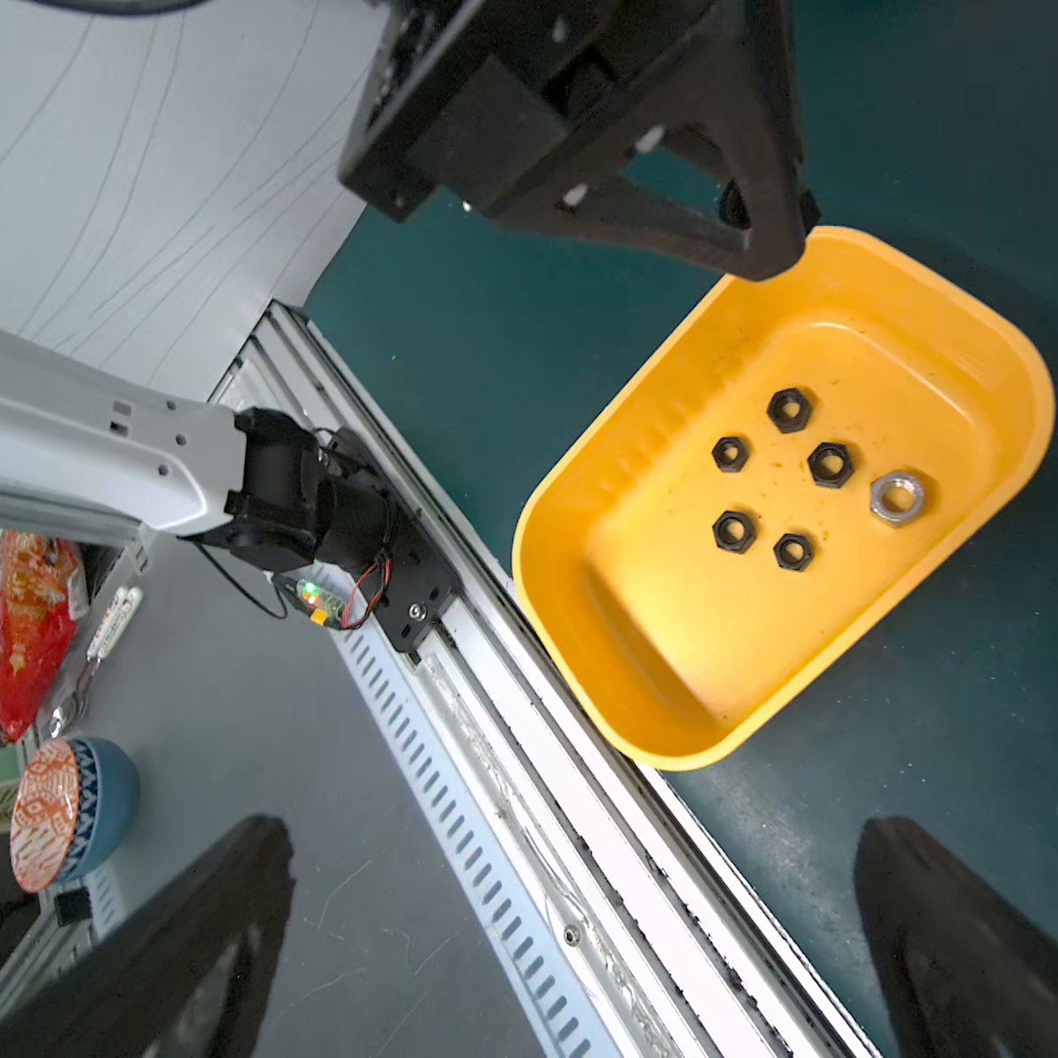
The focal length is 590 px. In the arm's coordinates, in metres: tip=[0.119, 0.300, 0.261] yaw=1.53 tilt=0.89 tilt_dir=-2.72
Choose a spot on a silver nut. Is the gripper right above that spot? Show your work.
Silver nut: at (899, 482)
Going straight down, the gripper lands at: (793, 766)
Gap right in the image ~ 0.066 m
Gap up in the image ~ 0.130 m
Image right, in the arm's axes = (cos(yaw), sin(yaw)) = (cos(1.53), sin(1.53)) = (0.041, 0.999)
Image up, in the arm's axes = (-sin(yaw), cos(yaw)) = (-0.999, 0.041)
Move = gap right * image right + gap up * image up = 0.066 * (0.041, 0.999) + 0.130 * (-0.999, 0.041) = (-0.127, 0.071) m
Goal = tip + move = (0.119, 0.300) + (-0.127, 0.071) = (-0.008, 0.371) m
Length of the move = sqrt((-0.127)**2 + 0.071**2) = 0.145 m
Lined up (within 0.02 m)? 0.145 >= 0.02, so no
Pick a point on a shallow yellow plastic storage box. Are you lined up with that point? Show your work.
Shallow yellow plastic storage box: at (688, 637)
Going straight down, the gripper lands at: (793, 766)
Gap right in the image ~ -0.050 m
Gap up in the image ~ 0.063 m
Image right, in the arm's axes = (cos(yaw), sin(yaw)) = (cos(1.53), sin(1.53)) = (0.041, 0.999)
Image up, in the arm's axes = (-sin(yaw), cos(yaw)) = (-0.999, 0.041)
Move = gap right * image right + gap up * image up = -0.050 * (0.041, 0.999) + 0.063 * (-0.999, 0.041) = (-0.065, -0.047) m
Goal = tip + move = (0.119, 0.300) + (-0.065, -0.047) = (0.054, 0.253) m
Length of the move = sqrt((-0.065)**2 + (-0.047)**2) = 0.080 m
Lined up (within 0.02 m)? 0.080 >= 0.02, so no
